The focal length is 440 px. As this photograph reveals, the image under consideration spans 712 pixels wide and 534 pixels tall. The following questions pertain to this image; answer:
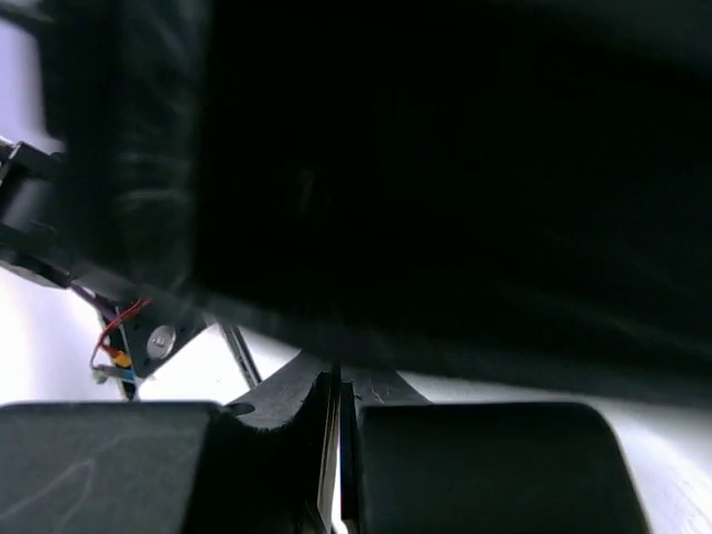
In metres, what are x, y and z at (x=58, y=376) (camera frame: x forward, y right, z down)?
(0.419, -0.289, 0.102)

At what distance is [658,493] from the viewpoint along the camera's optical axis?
0.629 ft

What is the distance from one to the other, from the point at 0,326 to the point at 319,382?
58.5 centimetres

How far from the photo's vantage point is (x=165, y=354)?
365mm

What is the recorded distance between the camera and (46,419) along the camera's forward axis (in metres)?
0.03

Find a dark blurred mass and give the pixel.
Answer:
(444,166)

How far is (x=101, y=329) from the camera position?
42.3 centimetres

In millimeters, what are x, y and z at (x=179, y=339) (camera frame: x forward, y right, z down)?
(371, -151, 59)

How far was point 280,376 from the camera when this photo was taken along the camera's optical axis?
0.10 metres

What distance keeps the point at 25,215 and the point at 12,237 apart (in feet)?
0.06

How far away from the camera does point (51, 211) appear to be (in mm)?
317

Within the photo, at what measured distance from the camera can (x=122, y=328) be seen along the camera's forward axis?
1.256ft

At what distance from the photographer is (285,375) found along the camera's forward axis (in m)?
0.10

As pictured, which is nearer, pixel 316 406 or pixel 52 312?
pixel 316 406

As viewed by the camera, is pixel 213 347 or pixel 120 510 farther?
pixel 213 347

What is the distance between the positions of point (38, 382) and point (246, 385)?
0.27 m

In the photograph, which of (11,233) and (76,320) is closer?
(11,233)

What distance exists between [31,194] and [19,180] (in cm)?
1.1
